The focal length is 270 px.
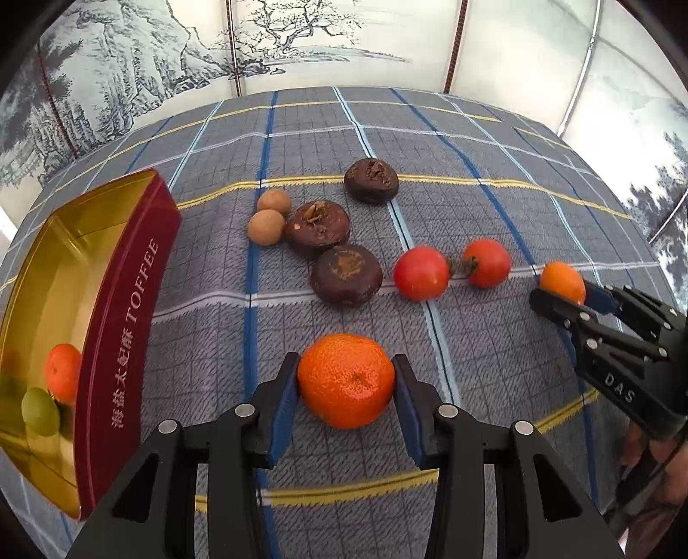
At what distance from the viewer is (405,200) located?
202mm

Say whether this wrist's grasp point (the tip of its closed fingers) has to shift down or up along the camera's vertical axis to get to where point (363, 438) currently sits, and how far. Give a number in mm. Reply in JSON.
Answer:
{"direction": "down", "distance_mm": 37}

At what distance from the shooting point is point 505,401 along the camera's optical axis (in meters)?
0.12

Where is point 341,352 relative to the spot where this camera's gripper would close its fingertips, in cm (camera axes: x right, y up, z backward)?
(-0.1, 1.1, 3.0)

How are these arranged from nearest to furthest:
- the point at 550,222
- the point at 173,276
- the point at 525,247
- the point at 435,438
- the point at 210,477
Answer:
the point at 210,477, the point at 435,438, the point at 173,276, the point at 525,247, the point at 550,222

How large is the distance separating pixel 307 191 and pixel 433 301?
0.425 ft

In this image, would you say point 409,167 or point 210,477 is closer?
point 210,477

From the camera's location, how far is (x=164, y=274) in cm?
15.8

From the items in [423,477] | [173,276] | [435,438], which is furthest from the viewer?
[173,276]

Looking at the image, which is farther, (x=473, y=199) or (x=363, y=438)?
(x=473, y=199)

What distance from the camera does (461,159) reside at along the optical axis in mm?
248

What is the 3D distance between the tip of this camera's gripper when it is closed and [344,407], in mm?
39

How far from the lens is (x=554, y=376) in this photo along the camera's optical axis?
0.421 feet

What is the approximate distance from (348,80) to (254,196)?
18.92 inches

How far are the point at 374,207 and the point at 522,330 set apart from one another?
14.0 cm

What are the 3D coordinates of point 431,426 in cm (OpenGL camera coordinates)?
(2.6, -4.1, -7.0)

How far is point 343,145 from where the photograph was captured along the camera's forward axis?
9.67 inches

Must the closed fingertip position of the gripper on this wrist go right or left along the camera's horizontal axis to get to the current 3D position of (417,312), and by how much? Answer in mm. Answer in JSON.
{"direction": "right", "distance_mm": 43}

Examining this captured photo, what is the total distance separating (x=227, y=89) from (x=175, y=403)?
625 millimetres

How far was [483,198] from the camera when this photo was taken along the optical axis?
21.2cm

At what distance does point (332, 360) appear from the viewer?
9.8cm

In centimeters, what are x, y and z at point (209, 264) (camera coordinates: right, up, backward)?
(-8.9, 1.7, -15.6)

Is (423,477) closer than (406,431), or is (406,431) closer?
(406,431)

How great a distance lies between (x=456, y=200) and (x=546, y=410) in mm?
182

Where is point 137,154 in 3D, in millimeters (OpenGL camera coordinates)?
(-308, 203, -262)

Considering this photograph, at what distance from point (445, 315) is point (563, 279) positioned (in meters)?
0.09

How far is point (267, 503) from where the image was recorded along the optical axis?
0.09 meters
